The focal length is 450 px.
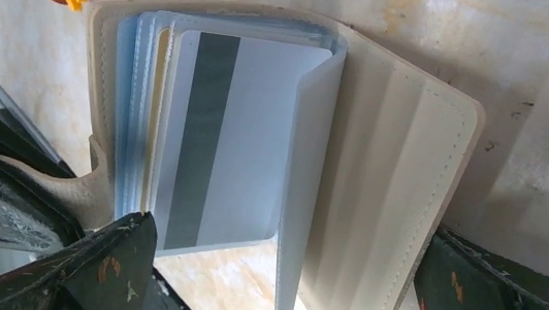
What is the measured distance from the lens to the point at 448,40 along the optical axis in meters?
0.13

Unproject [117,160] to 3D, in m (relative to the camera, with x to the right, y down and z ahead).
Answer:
(-0.051, 0.002, 0.147)

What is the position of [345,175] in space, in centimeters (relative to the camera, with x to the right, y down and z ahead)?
(2.4, 0.7, 14.9)

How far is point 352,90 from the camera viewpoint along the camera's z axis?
14.6 centimetres

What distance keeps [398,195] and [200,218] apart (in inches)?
3.04

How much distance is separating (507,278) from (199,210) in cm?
11.0

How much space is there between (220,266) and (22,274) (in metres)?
0.16

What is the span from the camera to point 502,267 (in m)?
0.09

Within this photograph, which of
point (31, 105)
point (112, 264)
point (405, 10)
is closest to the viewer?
point (112, 264)

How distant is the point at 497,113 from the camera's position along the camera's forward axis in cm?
12.3

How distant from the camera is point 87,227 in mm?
135

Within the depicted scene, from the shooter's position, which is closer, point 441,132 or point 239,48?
point 441,132

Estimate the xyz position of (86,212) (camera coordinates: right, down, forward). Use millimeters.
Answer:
(-55, 17, 132)

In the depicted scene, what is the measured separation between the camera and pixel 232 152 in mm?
161

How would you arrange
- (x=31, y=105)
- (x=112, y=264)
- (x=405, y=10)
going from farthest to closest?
(x=31, y=105) > (x=405, y=10) > (x=112, y=264)

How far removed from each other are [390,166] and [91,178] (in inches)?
3.46

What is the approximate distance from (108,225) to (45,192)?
2.0 cm

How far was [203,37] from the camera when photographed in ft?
0.44

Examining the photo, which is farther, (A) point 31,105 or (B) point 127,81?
(A) point 31,105

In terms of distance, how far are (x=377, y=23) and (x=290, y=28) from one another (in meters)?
0.03

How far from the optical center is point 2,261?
0.69 metres

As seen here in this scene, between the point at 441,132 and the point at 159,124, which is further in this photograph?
the point at 159,124

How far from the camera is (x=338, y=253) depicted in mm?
153
